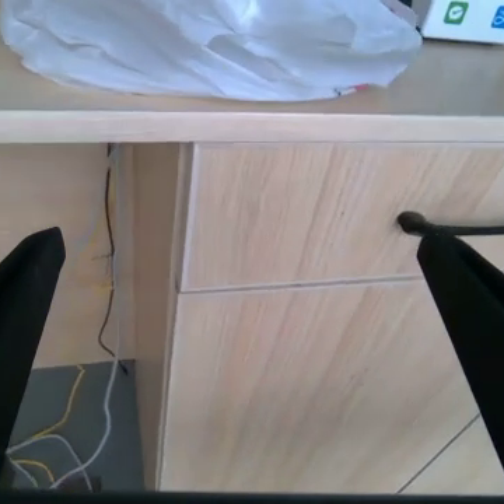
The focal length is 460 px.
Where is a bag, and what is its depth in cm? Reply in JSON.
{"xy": [244, 49], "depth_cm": 23.4}
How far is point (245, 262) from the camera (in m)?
0.336
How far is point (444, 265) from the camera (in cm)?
12.0
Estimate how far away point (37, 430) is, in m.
1.052
